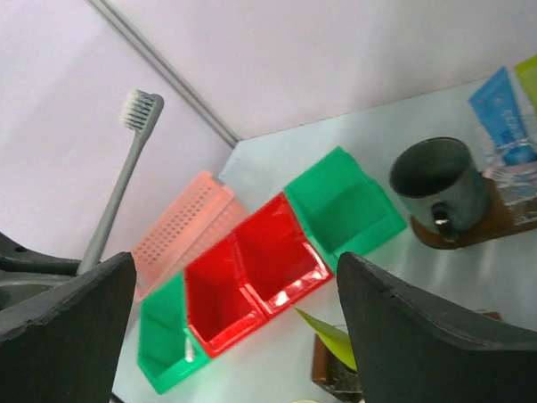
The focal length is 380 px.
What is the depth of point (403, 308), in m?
0.092
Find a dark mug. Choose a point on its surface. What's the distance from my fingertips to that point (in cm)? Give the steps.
Where the fingertips would meet: at (235, 259), depth: about 14.9 cm
Dark mug: at (436, 177), depth: about 47.8 cm
Ahead = object depth - fingertip depth = 47.8 - 14.9 = 32.9 cm
Right of the fingertips: about 25.2 cm
Down from the fingertips: about -6.4 cm
Total distance = sqrt(ahead^2 + right^2 + down^2) = sqrt(32.9^2 + 25.2^2 + (-6.4)^2) = 41.9 cm
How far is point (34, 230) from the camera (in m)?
0.802
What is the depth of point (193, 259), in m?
0.768
